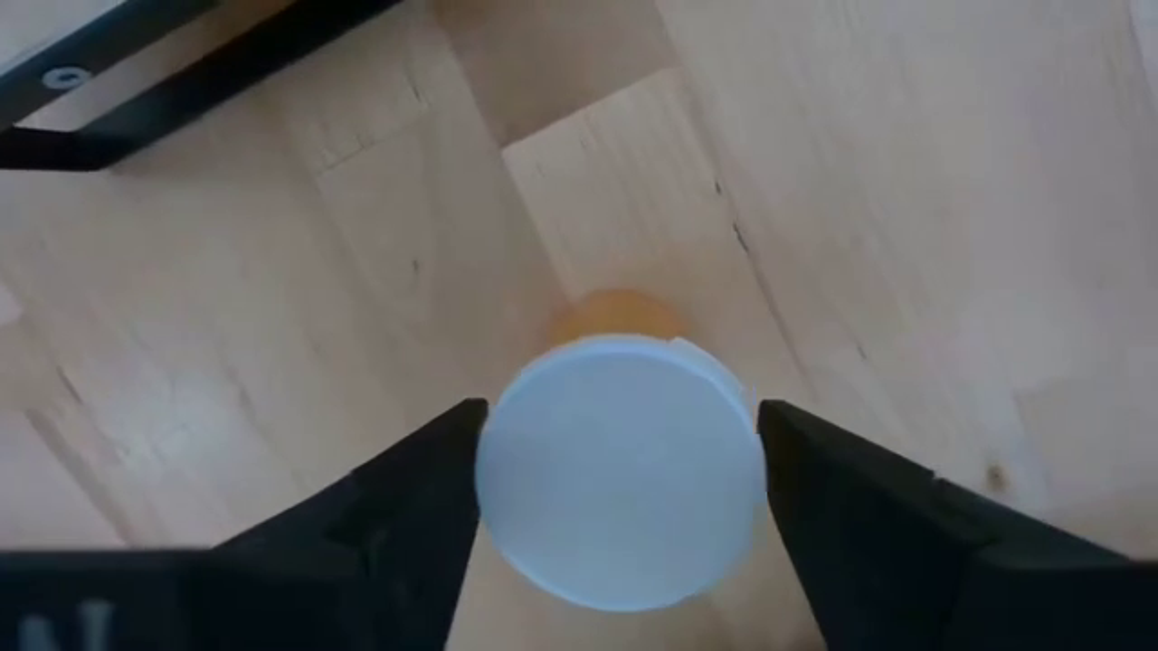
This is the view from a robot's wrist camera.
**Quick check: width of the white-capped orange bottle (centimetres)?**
4.6cm

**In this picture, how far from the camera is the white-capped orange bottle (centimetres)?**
9.1cm

